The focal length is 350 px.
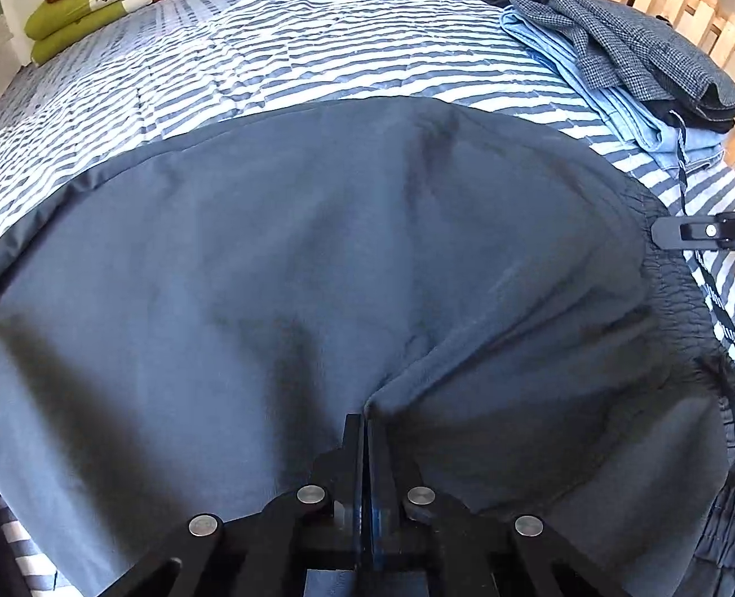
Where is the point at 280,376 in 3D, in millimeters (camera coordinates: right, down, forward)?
(-32, 29, 126)

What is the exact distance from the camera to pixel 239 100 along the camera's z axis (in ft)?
0.818

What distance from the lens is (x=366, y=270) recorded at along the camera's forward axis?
0.151m

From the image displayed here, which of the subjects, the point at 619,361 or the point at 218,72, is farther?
the point at 218,72

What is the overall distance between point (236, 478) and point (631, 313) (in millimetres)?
203

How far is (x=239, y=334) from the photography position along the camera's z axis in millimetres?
133

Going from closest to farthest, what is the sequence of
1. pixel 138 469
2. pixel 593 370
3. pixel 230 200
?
pixel 138 469
pixel 593 370
pixel 230 200

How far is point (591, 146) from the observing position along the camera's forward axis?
0.821 feet

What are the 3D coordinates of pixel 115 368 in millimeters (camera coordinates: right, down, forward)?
(-113, 28, 126)

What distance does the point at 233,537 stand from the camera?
59 mm

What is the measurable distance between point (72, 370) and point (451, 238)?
0.193 metres

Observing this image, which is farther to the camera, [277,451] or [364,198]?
[364,198]

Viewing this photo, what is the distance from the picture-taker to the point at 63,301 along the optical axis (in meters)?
0.137

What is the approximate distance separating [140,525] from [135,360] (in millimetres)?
71

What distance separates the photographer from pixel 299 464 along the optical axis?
11.3cm

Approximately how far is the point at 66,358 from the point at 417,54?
0.380m

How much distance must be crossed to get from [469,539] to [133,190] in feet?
0.754

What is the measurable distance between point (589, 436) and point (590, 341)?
0.145ft

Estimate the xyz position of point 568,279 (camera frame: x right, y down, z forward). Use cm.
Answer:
(9.8, -1.1, 15.2)

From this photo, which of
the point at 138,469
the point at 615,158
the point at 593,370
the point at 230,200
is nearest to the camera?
the point at 138,469

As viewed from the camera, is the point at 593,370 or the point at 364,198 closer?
the point at 593,370

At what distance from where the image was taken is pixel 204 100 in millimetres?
253

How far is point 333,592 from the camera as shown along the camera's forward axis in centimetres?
8.9
